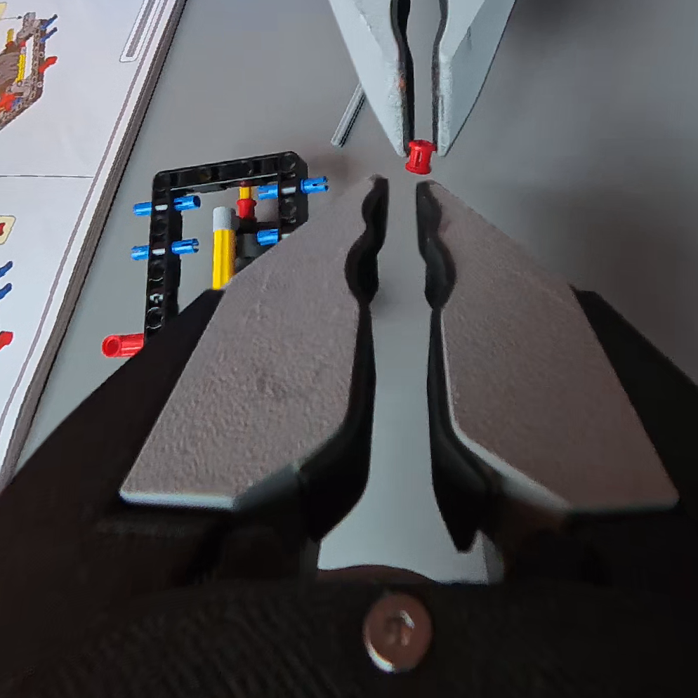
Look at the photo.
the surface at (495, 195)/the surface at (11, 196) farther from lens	the surface at (11, 196)
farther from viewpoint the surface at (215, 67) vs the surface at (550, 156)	the surface at (215, 67)
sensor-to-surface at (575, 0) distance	19.7 centimetres
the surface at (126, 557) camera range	6.7 centimetres
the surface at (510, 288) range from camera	9.4 centimetres
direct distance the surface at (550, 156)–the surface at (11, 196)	24.3 centimetres
